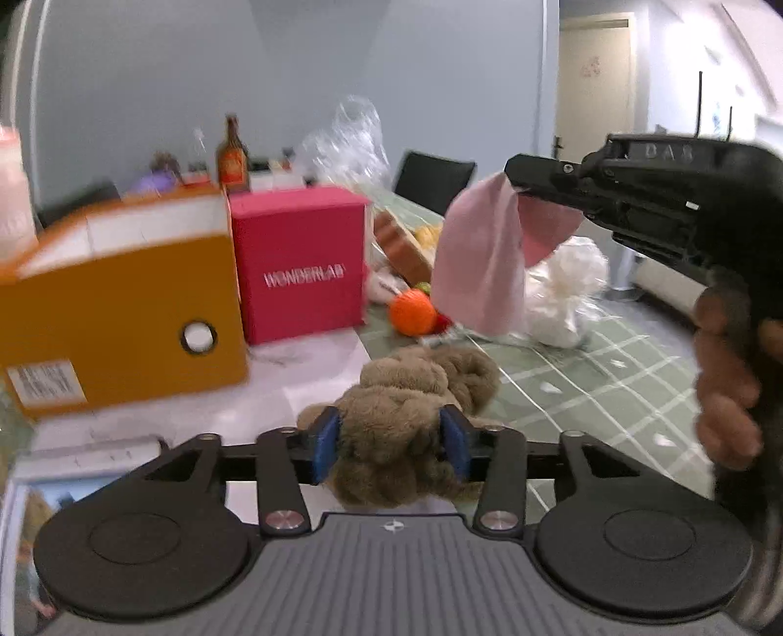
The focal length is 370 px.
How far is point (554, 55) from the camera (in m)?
1.187
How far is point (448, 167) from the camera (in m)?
0.843
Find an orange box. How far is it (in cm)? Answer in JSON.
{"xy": [123, 313], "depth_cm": 18.1}
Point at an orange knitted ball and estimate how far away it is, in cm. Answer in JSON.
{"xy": [414, 311], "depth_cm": 31.3}
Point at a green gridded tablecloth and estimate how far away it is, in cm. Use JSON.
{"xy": [587, 392], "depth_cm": 26.5}
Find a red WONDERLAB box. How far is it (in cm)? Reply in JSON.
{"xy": [299, 264], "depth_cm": 28.3}
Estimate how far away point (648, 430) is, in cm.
22.3
